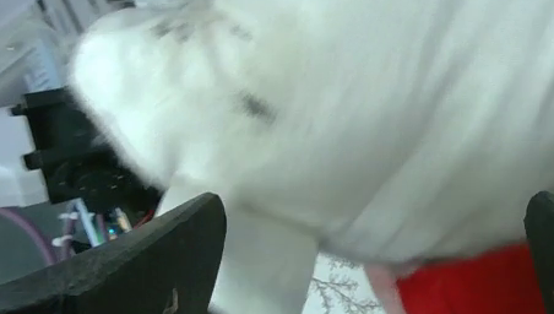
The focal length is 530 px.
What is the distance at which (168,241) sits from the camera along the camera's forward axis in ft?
0.381

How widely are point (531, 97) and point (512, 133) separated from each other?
0.038 ft

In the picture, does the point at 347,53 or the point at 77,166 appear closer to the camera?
the point at 347,53

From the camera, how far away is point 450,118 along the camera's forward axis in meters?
0.147

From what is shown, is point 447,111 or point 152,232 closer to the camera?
point 152,232

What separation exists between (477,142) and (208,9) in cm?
8.5

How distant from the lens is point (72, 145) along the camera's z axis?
42.7cm

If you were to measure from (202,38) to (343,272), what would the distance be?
13.59 inches

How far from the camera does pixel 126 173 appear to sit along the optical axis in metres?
0.454

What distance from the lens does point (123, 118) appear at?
160mm

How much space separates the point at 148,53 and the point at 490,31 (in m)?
0.095

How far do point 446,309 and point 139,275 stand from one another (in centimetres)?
10.9

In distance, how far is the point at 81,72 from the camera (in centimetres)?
16.3

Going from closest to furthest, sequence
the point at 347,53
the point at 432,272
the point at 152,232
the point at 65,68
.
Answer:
the point at 152,232 < the point at 347,53 < the point at 432,272 < the point at 65,68

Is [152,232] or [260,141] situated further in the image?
[260,141]

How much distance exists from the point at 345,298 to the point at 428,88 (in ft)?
1.105

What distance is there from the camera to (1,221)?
61.7 centimetres

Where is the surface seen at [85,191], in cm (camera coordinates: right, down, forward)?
(-14.6, 2.7, 45.1)

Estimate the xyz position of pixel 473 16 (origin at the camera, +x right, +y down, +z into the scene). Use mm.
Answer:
(55, -39, 140)

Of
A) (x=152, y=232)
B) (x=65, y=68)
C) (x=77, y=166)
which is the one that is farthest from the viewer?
(x=65, y=68)

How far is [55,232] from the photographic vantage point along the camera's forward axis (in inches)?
23.15

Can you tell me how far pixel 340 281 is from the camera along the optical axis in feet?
1.498

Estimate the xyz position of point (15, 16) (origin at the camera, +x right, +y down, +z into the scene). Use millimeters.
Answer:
(-315, -174, 712)
